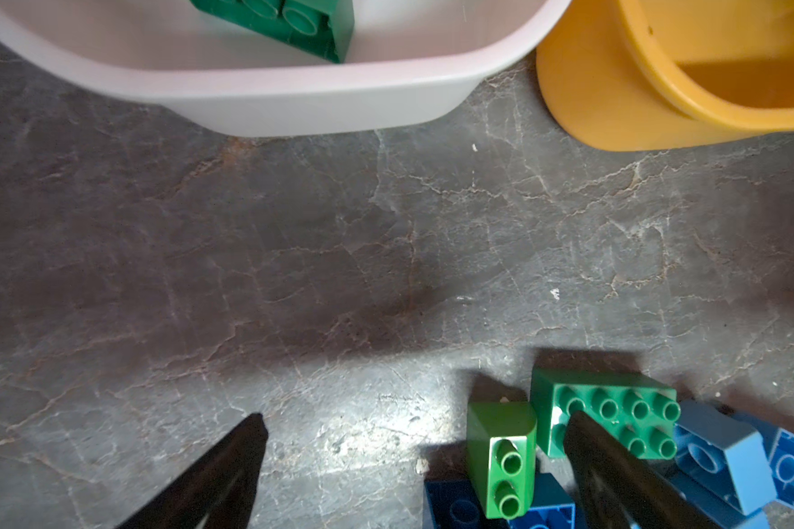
Input: If the dark blue lego located at 721,448 slid straight toward the gripper, which way would it move across this image, right or left?
Output: left
Input: Because of the dark blue lego located at 721,448, which side of the frame is the safe lane, left or right?
Output: left
